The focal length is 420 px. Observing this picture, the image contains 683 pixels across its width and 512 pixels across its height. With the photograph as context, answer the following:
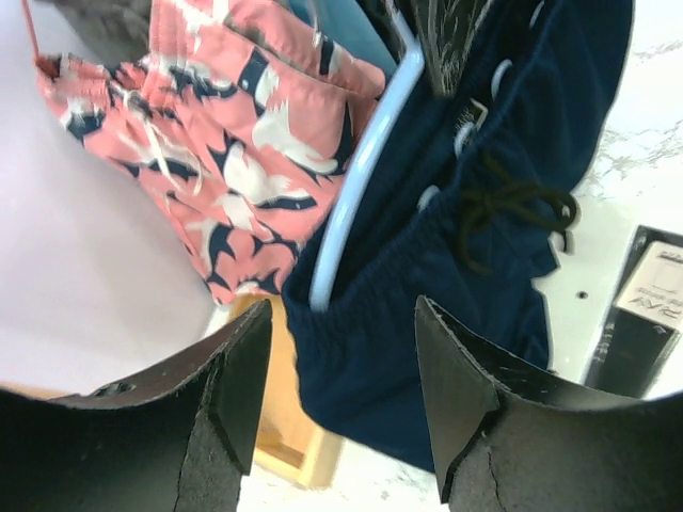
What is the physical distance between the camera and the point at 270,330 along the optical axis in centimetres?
14.9

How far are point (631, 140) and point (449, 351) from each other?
1.735ft

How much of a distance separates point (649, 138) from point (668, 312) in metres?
0.22

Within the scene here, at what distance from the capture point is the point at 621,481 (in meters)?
0.04

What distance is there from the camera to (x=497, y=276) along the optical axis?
0.31 m

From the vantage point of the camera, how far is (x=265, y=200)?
0.44 m

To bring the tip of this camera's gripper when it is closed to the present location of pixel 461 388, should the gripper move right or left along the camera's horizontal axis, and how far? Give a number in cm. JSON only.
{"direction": "right", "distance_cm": 2.6}

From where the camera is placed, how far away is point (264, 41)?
26.9 centimetres

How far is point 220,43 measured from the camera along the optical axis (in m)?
0.27

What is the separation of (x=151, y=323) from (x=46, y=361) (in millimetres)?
150

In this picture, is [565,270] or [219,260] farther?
[219,260]

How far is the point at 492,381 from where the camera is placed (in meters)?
0.08

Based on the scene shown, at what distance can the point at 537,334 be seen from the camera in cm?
39.2

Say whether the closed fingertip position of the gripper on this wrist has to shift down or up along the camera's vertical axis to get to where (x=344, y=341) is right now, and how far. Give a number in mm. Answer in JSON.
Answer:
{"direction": "down", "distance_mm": 27}

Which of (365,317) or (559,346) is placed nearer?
(365,317)

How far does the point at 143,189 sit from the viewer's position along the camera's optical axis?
644mm

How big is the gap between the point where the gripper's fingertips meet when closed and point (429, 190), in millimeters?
107

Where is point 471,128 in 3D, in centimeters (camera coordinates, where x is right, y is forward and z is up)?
(7.0, 23.8, 7.4)

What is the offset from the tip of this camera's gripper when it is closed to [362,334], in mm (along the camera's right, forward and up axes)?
(10, 80, -23)

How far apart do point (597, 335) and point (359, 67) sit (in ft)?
1.10

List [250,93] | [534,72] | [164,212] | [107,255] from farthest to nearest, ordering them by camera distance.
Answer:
1. [164,212]
2. [107,255]
3. [250,93]
4. [534,72]

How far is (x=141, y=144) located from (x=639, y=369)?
1.799ft

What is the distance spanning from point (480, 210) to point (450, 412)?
6.90 inches

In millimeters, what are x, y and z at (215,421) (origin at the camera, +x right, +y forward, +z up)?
(-27, 86, -34)

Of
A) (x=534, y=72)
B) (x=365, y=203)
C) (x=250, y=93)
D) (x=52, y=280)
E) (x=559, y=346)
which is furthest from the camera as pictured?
(x=52, y=280)

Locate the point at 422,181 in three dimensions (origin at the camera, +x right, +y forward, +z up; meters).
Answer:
(0.040, 0.226, 0.041)

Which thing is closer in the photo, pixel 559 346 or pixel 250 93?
pixel 250 93
